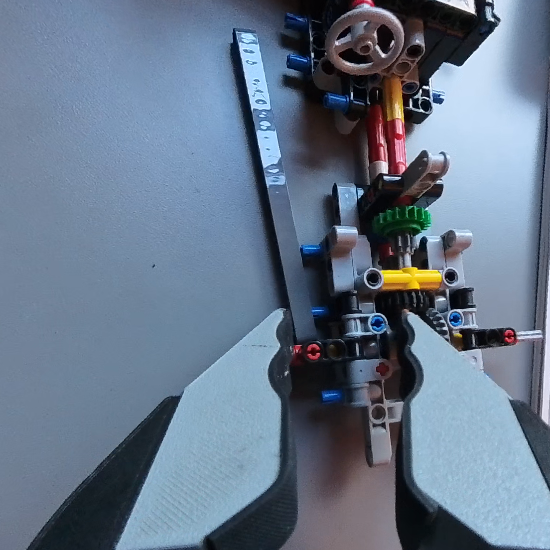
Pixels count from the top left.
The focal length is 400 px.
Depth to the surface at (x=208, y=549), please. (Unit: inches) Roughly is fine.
2 inches
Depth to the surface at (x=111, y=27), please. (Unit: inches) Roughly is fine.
7 inches
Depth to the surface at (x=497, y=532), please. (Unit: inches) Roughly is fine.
2 inches
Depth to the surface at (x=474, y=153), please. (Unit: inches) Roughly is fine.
8 inches
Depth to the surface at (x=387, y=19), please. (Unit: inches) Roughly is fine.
5 inches
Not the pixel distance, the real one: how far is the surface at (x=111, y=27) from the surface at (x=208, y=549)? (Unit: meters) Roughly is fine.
0.17 meters
